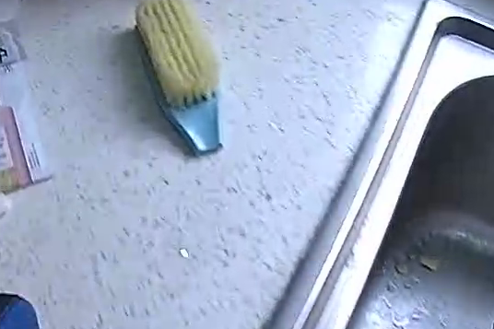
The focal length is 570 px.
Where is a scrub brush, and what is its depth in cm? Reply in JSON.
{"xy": [174, 39], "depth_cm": 33.0}
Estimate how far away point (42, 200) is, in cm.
28.4
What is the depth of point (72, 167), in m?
0.299
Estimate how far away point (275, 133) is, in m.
0.327
